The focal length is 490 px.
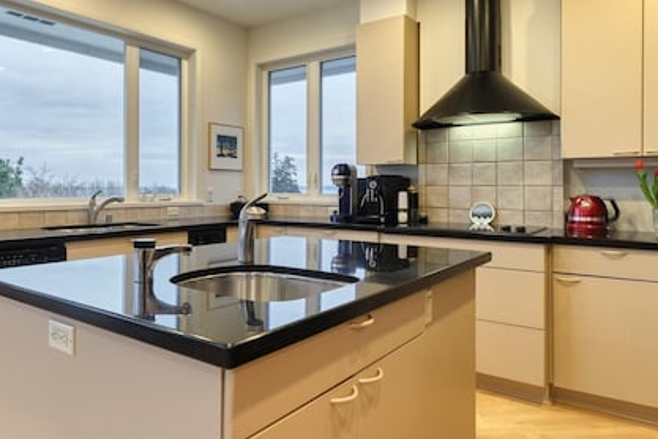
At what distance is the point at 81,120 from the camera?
338cm

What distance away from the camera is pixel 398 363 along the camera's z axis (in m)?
1.42

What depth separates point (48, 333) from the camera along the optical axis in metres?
1.18

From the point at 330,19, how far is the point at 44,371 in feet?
11.9

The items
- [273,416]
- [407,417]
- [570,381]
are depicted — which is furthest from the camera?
[570,381]

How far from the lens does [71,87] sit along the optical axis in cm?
332

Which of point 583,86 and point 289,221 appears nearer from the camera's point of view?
point 583,86

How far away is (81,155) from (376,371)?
2936 millimetres

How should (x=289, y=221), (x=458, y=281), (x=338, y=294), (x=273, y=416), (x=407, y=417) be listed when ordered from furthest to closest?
(x=289, y=221) → (x=458, y=281) → (x=407, y=417) → (x=338, y=294) → (x=273, y=416)

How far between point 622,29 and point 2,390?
3.19 meters

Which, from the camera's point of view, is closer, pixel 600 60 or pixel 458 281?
pixel 458 281

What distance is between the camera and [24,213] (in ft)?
9.53

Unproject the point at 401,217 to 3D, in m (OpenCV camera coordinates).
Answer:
(0.50, -0.02, 3.47)

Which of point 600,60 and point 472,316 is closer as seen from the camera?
point 472,316

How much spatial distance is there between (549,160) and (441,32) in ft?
3.87

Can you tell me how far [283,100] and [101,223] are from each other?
203cm

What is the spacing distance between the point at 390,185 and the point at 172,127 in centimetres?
194

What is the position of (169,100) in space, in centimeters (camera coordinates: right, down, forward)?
(-136, -102, 407)

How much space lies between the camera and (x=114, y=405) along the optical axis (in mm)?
1042

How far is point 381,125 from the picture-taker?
355 centimetres

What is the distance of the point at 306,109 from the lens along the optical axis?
4.36 metres

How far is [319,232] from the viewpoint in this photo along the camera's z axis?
3.54 meters

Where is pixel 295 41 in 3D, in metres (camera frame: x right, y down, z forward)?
(-0.30, -1.58, 4.28)
